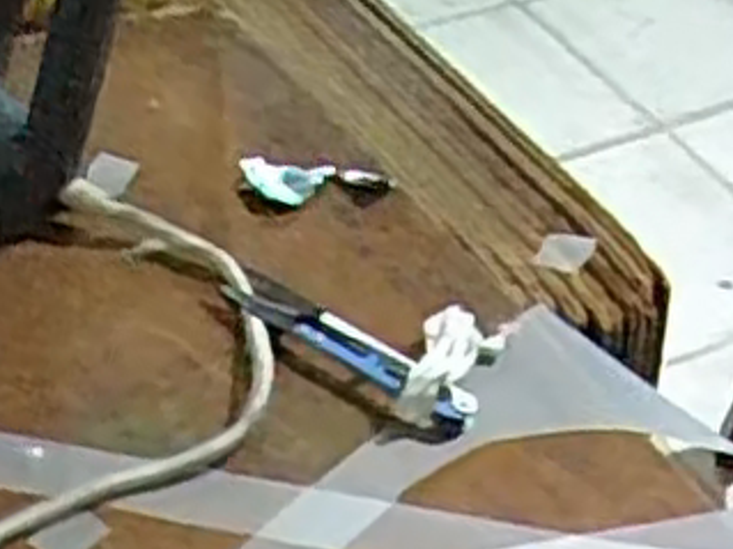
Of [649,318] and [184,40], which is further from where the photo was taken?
[184,40]

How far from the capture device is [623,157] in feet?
6.959

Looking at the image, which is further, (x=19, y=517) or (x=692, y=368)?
(x=692, y=368)

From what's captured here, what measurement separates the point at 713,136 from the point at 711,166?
0.100 metres

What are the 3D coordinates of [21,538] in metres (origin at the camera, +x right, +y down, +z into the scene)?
(-0.123, 0.094, 0.505)

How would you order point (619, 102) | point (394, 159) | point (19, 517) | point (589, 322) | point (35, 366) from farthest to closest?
point (619, 102), point (394, 159), point (589, 322), point (35, 366), point (19, 517)

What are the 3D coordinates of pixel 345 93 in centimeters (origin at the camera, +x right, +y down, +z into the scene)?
(-1.1, -9.4, 75.9)

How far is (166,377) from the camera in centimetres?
57.3

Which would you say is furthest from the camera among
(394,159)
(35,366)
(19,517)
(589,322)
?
(394,159)

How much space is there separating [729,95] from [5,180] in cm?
185.4

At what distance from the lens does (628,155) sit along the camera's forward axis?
2.122 metres

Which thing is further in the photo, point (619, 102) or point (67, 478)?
point (619, 102)

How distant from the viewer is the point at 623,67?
227.0cm

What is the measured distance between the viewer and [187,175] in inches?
26.39

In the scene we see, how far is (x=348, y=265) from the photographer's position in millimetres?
636

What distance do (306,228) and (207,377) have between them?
102mm

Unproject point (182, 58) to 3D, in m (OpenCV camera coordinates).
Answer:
(-0.091, -0.106, 0.717)

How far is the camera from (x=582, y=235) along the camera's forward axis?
2.219ft

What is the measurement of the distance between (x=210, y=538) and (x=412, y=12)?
199.4 centimetres

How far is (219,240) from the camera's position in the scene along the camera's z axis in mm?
632

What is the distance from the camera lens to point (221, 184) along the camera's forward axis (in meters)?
0.659

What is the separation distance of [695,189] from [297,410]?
5.099ft

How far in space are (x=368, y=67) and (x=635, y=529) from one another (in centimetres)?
33.8
